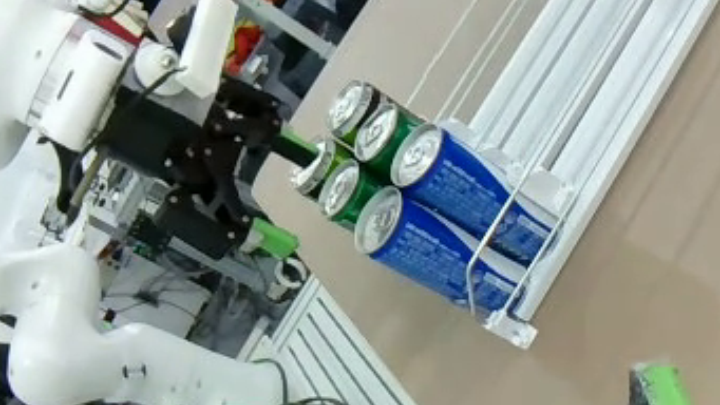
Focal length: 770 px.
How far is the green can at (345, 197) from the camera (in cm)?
60.0
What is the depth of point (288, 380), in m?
1.206
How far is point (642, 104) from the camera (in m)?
0.571
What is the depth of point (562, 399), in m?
0.544
